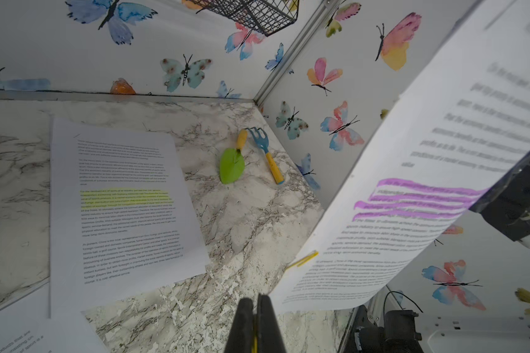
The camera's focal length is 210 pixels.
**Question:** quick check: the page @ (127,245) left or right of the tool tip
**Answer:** Pretty sure it's left.

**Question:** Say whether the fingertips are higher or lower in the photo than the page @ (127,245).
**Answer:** The fingertips are lower in the photo.

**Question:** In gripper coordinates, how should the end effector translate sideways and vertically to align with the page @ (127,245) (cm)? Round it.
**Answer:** You'd move 19 centimeters left and 14 centimeters down.

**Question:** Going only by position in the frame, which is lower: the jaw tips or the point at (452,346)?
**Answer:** In the frame, the point at (452,346) appears lower than the jaw tips.

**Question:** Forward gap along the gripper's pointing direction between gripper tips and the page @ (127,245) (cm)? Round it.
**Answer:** Around 20 centimeters to go.

